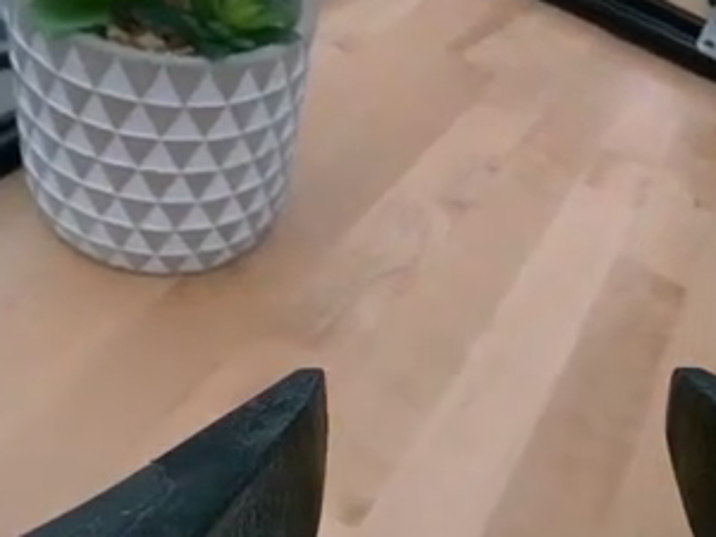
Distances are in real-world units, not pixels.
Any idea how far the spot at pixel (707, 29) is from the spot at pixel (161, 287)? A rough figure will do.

Looks like 22 inches.

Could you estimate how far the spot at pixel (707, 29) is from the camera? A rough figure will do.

It's about 27 inches away.

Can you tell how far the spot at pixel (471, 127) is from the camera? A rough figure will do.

Looks like 21 inches.

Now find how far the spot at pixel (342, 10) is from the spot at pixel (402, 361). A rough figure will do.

About 13 inches, straight-line.

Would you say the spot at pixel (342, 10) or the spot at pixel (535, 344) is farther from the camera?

The spot at pixel (342, 10), I'd say.

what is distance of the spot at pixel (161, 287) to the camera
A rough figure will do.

Depth: 15 inches.

